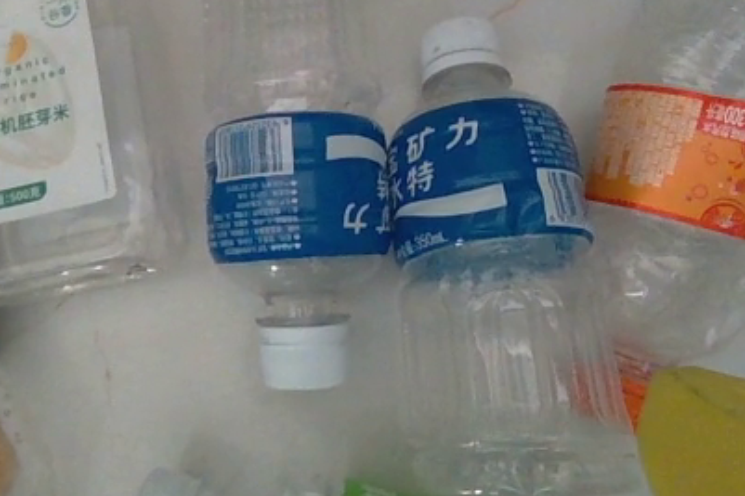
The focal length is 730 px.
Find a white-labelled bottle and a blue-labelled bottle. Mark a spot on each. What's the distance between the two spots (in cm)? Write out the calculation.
White-labelled bottle: at (43, 171), depth ~ 25.2 cm
Blue-labelled bottle: at (296, 143), depth ~ 23.2 cm
Offset across the image ~ 8.7 cm
Depth offset = 25.2 - 23.2 = 2.0 cm
Straight-line distance = sqrt(offset across the image**2 + depth offset**2) = sqrt(8.7**2 + 2.0**2) = 8.9 cm
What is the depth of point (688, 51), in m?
0.233
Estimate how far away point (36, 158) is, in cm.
25.3
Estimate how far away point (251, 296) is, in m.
0.286
